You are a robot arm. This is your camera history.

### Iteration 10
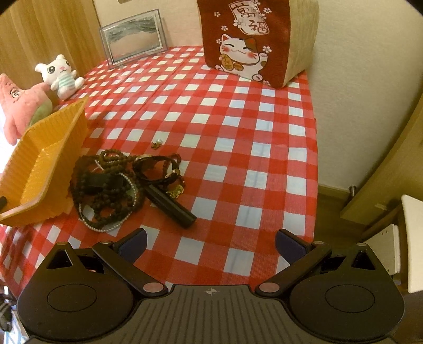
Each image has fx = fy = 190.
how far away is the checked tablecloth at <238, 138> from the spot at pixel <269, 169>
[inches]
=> 3 inches

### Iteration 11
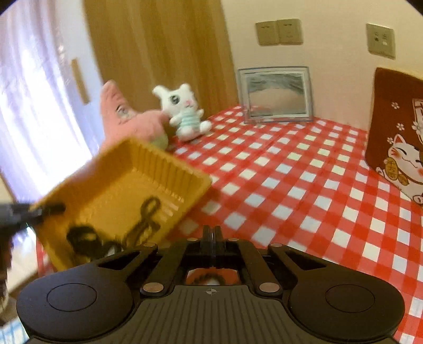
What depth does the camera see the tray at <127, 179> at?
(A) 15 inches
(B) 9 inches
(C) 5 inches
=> A
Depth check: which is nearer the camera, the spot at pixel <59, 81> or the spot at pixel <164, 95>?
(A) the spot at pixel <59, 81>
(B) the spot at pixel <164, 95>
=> B
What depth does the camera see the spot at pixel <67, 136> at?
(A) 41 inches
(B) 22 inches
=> A
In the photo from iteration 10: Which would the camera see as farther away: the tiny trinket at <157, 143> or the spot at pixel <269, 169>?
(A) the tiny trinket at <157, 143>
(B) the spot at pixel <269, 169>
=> A
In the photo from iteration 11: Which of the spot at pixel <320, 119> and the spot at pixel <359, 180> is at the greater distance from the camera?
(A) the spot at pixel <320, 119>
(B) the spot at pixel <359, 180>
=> A
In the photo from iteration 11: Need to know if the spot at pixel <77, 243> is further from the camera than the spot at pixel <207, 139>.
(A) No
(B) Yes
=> A
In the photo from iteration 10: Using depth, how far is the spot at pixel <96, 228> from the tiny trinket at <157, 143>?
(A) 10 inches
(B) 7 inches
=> B
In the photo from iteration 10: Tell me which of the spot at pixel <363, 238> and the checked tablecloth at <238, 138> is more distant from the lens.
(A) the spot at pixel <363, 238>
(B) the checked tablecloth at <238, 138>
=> A
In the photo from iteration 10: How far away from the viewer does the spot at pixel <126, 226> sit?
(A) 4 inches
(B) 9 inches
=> B
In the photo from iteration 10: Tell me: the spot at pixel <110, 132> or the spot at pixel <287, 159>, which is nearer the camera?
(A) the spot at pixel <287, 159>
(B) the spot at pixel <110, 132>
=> A
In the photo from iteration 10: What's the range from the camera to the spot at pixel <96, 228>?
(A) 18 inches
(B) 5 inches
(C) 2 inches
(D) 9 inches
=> D
